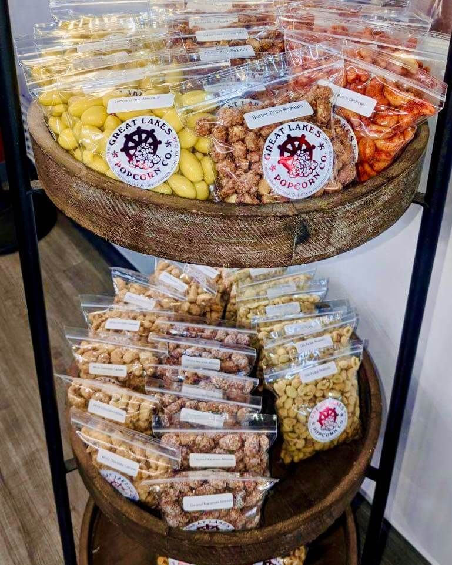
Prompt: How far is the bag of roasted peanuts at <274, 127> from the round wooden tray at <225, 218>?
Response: 4.2 inches.

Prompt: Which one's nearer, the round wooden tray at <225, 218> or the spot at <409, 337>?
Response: The round wooden tray at <225, 218>.

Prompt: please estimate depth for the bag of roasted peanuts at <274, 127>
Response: 31.6 inches.

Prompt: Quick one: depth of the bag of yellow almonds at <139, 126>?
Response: 31.5 inches.

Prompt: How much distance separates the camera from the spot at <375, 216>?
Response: 31.5 inches.

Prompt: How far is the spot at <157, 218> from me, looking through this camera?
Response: 30.4 inches.

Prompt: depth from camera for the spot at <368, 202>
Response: 31.0 inches.

